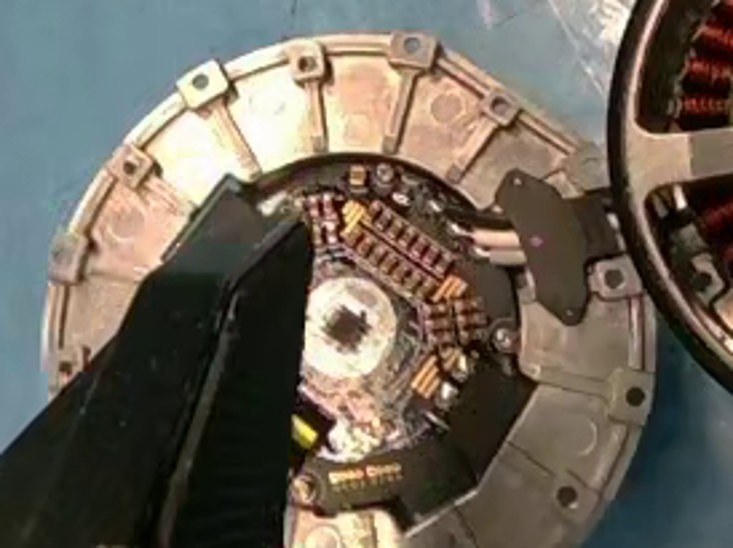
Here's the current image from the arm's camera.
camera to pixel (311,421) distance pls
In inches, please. about 6.5 in
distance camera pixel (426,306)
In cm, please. about 16.5 cm
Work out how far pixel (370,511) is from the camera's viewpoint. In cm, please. about 16.0 cm
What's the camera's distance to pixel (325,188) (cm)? about 17.0 cm
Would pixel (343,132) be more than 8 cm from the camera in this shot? yep
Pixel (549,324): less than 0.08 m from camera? nope
